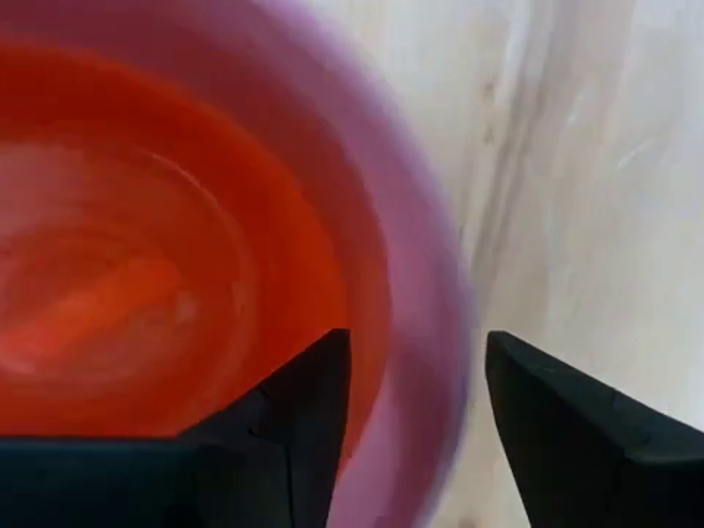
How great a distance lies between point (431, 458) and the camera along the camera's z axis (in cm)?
19.8

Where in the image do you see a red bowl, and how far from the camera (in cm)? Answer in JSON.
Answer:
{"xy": [115, 279], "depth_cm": 16.7}

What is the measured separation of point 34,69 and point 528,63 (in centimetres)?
16.4

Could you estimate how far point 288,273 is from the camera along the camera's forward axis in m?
0.176

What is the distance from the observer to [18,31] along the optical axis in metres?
0.149

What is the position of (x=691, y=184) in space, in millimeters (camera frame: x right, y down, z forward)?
(133, -31, 181)

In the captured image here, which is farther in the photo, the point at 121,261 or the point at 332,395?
the point at 121,261

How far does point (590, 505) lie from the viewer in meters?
0.060

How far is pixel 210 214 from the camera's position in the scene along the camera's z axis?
0.168m

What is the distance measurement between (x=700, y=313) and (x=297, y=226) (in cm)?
17.1

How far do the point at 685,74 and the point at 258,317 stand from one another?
7.21 inches

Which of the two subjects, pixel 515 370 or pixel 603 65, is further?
pixel 603 65

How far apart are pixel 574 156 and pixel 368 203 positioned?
80 millimetres

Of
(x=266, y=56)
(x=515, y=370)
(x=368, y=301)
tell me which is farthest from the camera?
(x=368, y=301)

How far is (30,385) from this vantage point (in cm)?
16.6

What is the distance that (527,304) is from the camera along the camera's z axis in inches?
7.37

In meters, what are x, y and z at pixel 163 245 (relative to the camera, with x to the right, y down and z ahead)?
(-0.066, -0.006, 0.168)

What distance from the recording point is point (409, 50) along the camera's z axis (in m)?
0.165
